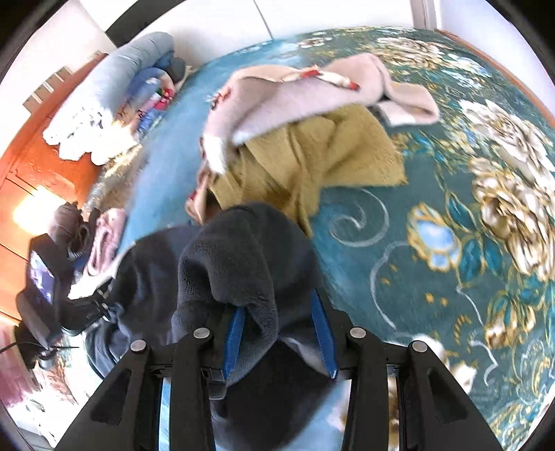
Is the spot at 187,357 more remote from the camera than the spot at 308,122?
no

Out of the spot at 261,289 and the spot at 450,173, which one is the farther away? Tell me briefly.
The spot at 450,173 sits farther back.

Is the distance from the camera to the spot at 152,103 greater than the distance to the spot at 258,185?
yes

